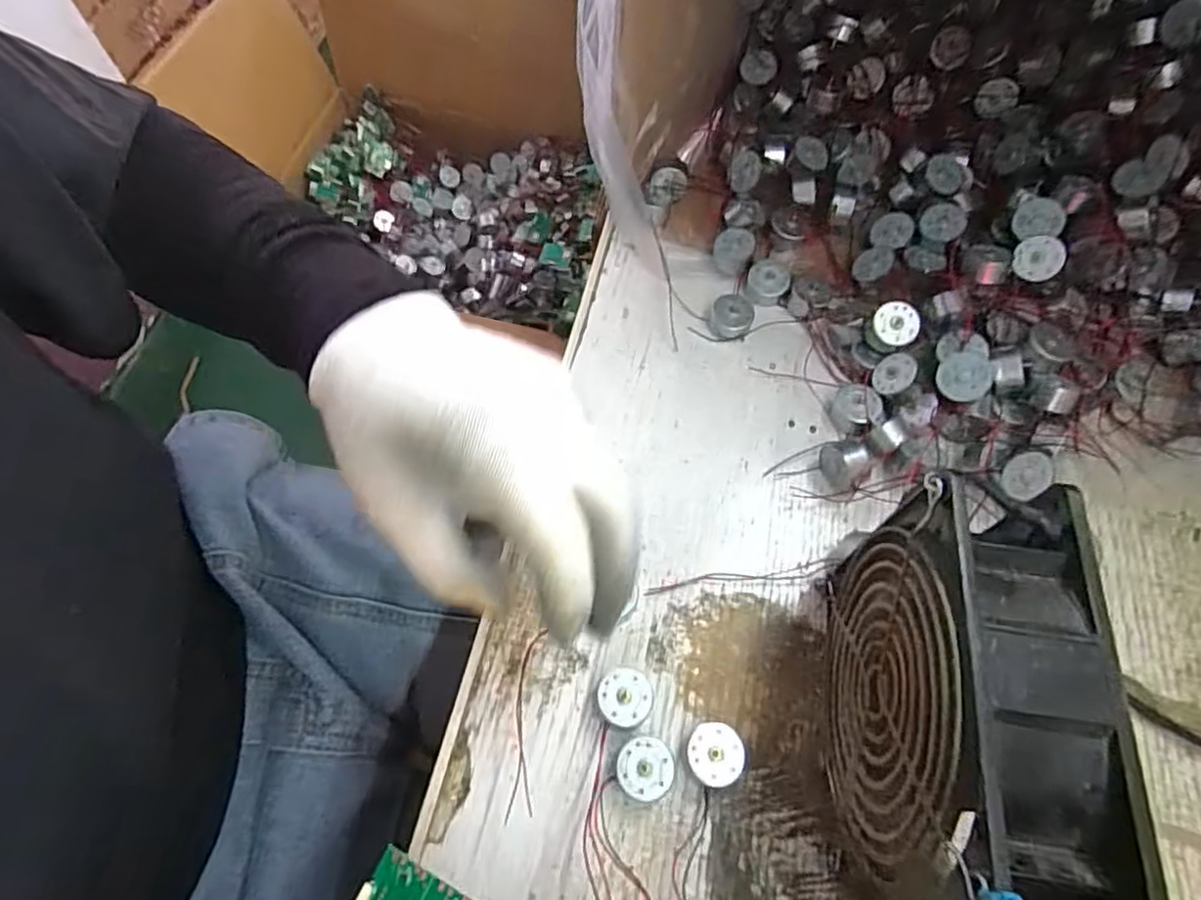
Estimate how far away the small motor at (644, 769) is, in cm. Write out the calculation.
Edges: (644, 735), (644, 803)
Physical span ≈ 2.8 cm
Span in pixels = 803 − 735 = 68 px
Focal length ≈ 650 px
Distance from the camera = focal length × physical span / span in pixels = 650 × 2.8 / 68 = 26.8 cm
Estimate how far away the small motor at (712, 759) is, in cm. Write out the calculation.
Edges: (715, 721), (715, 789)
Physical span ≈ 2.8 cm
Span in pixels = 789 − 721 = 68 px
Distance from the camera = focal length × physical span / span in pixels = 650 × 2.8 / 68 = 26.8 cm
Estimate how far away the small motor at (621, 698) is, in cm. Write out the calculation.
Edges: (624, 667), (624, 729)
Physical span ≈ 2.6 cm
Span in pixels = 729 − 667 = 62 px
Distance from the camera = focal length × physical span / span in pixels = 650 × 2.6 / 62 = 27.3 cm
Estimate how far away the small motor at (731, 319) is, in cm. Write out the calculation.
Edges: (707, 317), (754, 317)
Physical span ≈ 2.7 cm
Span in pixels = 754 − 707 = 47 px
Distance from the camera = focal length × physical span / span in pixels = 650 × 2.7 / 47 = 37.3 cm
